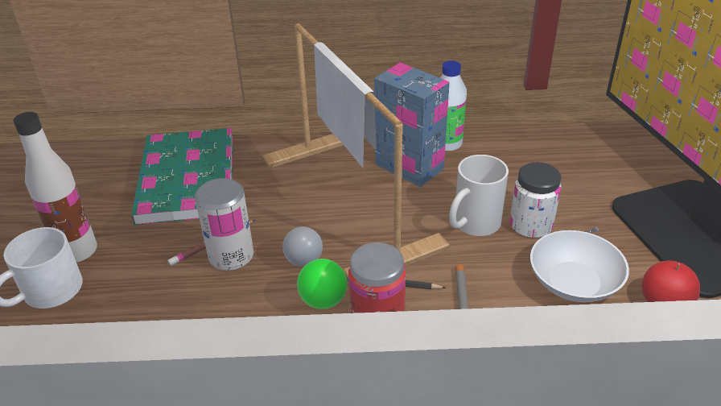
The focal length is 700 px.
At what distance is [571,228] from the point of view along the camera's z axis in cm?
105.7

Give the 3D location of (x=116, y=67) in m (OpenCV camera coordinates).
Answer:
(-0.830, -0.461, 2.383)

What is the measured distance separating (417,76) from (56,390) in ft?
2.860

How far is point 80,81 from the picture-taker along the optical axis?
7.921ft

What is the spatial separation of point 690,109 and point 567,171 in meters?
0.228

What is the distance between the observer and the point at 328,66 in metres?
0.990

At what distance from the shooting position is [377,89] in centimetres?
109.2

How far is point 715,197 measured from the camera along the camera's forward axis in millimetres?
991

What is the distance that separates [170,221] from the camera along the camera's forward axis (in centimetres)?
109.0

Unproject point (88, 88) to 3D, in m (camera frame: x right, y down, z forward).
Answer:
(-0.941, -0.397, 2.431)

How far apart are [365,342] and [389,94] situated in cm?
83.7

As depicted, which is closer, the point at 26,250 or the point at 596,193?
the point at 26,250

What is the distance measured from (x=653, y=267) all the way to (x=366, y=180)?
1.514 ft

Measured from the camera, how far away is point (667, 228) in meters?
1.037

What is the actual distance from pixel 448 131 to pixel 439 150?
0.225 feet

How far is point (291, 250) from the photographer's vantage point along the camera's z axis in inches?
38.34

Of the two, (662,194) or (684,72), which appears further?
(662,194)

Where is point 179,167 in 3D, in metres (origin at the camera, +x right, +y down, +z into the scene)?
(-0.301, -0.059, 1.164)

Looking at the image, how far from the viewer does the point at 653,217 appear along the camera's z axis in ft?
3.469

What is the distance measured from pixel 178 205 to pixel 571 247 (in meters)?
0.594

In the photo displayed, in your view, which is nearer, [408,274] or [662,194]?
[408,274]
